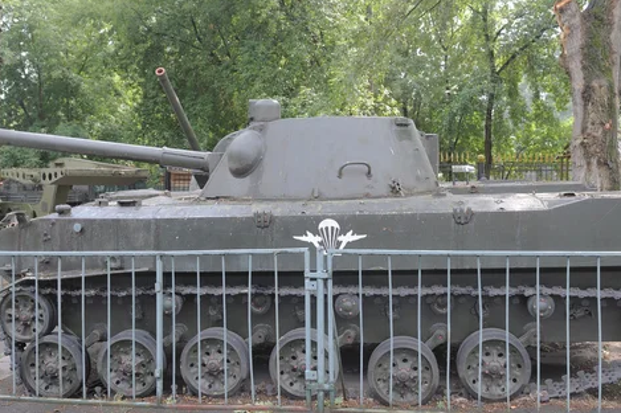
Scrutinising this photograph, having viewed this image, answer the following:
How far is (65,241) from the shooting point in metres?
6.17

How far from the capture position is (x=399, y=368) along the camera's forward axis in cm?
572

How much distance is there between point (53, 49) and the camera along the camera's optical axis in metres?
22.0

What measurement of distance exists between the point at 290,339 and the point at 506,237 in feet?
6.86

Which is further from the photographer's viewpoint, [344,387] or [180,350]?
[180,350]

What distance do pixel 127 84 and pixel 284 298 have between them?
17693mm

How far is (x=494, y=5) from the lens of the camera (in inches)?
981

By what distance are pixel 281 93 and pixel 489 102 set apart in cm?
1078

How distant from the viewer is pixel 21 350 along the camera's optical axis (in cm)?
646

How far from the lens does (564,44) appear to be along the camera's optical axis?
35.0 ft

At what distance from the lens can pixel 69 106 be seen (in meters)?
23.8

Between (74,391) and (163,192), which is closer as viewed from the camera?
(74,391)

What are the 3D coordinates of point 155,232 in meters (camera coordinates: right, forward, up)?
(-1.42, 6.02, -0.24)

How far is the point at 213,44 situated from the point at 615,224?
1598 centimetres

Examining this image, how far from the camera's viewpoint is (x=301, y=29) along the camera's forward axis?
708 inches

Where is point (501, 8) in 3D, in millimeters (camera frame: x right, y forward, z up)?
(7436, 25040, 7721)

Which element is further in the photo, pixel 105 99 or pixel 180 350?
pixel 105 99

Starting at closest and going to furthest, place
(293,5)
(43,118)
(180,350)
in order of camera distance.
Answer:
1. (180,350)
2. (293,5)
3. (43,118)

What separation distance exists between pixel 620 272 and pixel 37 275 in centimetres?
517

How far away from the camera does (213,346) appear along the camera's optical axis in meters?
6.00

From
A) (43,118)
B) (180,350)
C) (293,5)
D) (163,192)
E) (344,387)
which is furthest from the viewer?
(43,118)

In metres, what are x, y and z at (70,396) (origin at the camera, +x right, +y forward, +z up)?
(-2.22, 6.15, -1.76)

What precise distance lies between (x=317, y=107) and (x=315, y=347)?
35.1ft
